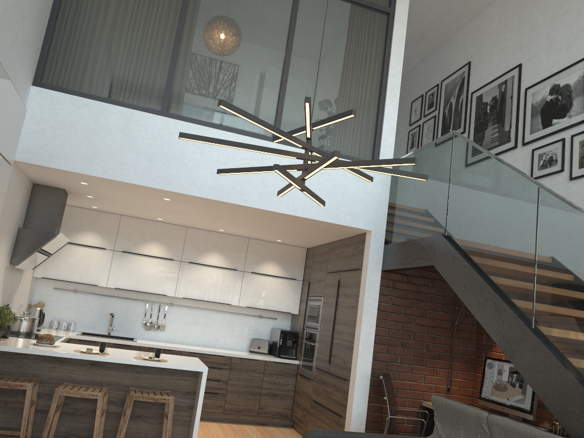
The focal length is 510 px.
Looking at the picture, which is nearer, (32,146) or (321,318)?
(32,146)

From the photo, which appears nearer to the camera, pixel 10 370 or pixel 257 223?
pixel 10 370

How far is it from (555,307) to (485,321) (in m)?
0.60

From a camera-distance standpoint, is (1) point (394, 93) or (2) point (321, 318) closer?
(1) point (394, 93)

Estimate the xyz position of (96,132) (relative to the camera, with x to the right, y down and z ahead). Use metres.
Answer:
(-1.79, -0.80, 4.63)

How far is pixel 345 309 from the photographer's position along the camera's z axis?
557cm

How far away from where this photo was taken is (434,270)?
546 cm

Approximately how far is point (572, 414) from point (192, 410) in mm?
3240

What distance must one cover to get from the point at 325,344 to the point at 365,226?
1592 millimetres

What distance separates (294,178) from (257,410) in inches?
197

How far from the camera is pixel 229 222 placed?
6.00m

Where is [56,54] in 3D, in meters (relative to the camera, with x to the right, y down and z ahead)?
(-2.17, -1.52, 4.66)

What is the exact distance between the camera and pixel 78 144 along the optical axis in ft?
15.0

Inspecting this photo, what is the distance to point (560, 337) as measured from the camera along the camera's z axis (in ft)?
9.85

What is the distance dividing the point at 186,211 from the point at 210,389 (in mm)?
2316

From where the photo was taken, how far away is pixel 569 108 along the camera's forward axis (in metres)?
4.80

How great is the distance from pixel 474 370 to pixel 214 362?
10.2 feet

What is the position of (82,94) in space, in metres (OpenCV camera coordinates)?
(-1.93, -1.14, 4.66)

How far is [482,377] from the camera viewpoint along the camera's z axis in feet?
16.5

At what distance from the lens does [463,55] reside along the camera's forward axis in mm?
6801

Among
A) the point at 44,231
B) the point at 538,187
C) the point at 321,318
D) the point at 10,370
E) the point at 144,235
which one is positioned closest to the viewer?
the point at 538,187

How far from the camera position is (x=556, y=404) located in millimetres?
2886

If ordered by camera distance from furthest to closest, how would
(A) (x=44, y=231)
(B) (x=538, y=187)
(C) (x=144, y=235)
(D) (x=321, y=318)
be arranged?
(C) (x=144, y=235), (D) (x=321, y=318), (A) (x=44, y=231), (B) (x=538, y=187)
